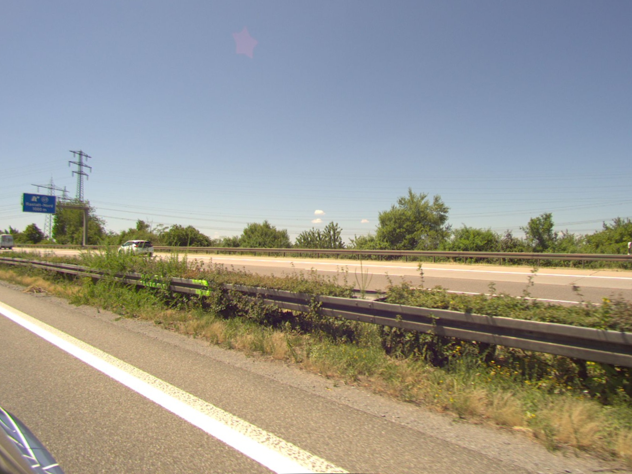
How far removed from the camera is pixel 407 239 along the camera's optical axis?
3017 cm

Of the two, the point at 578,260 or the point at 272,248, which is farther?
the point at 272,248

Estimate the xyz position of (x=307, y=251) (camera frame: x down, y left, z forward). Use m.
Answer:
(1.09, 0.62, 31.67)

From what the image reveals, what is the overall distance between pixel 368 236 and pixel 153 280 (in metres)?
24.0

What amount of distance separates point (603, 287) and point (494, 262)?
12.8 metres

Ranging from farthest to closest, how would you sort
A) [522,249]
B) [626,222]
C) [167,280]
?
[626,222]
[522,249]
[167,280]

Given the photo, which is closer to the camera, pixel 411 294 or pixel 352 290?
pixel 411 294

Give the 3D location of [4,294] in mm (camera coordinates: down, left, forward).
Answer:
(1569, 8646, 11336)

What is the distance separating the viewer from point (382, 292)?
1163 centimetres

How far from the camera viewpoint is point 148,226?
2423 inches

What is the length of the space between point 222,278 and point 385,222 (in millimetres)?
25810

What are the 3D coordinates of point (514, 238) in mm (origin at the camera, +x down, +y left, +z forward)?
(115, -12256, 23831)

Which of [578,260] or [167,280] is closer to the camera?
[167,280]

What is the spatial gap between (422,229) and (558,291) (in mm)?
18853

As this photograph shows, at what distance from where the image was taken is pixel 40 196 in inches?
2475

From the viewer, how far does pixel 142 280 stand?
31.3 feet

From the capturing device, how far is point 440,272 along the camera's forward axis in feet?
59.1

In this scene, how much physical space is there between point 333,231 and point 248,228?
1312 centimetres

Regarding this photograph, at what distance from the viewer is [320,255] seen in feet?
113

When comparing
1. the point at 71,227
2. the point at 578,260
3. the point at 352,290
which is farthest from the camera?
the point at 71,227

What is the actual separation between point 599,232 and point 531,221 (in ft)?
56.3

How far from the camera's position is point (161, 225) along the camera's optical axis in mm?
62450

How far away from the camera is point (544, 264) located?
74.9 ft
